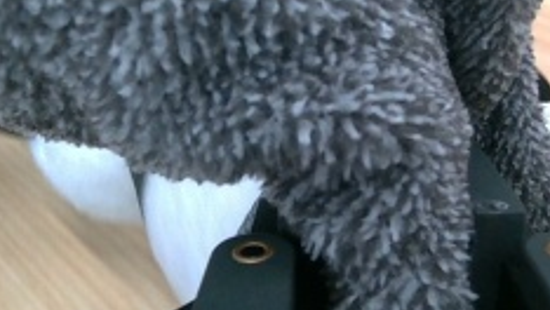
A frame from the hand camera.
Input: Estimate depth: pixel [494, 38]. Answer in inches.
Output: Somewhere near 3.1 inches.
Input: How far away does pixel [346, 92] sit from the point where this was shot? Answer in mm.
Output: Approximately 64 millimeters.
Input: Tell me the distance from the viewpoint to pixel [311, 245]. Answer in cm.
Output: Pixel [311, 245] sits about 7.3 centimeters away.
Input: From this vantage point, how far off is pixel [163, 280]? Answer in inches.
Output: Roughly 10.2 inches.
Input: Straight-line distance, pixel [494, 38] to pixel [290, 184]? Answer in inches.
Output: Best guess: 1.6 inches.
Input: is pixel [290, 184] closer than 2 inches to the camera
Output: No
